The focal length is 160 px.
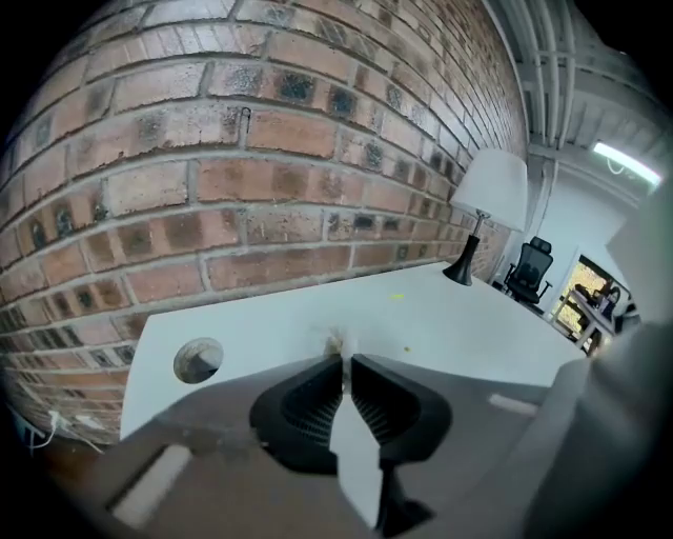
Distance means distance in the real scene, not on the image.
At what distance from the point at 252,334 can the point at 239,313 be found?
0.147 ft

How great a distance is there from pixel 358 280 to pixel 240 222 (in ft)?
0.762

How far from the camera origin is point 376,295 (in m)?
0.285

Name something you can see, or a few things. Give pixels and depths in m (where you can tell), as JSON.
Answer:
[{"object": "dark office chair", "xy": [529, 268]}, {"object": "brick wall", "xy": [263, 158], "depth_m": 0.153}]

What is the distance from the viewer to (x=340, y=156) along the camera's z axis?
7.76 inches

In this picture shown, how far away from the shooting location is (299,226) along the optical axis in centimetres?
22.1

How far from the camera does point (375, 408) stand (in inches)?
2.97

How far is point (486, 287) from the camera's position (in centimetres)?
40.0

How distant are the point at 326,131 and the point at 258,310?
26.4cm

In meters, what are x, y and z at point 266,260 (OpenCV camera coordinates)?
(-0.109, -0.022, 0.218)

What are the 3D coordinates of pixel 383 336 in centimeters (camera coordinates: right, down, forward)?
(5.6, 8.1, 20.1)

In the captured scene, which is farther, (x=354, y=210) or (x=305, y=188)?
(x=354, y=210)

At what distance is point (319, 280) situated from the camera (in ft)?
0.941

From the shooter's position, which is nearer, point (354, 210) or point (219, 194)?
point (219, 194)

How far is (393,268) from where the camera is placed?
396mm

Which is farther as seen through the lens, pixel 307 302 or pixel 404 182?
pixel 404 182

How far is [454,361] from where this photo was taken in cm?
17.0

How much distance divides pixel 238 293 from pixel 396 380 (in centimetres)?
23.7
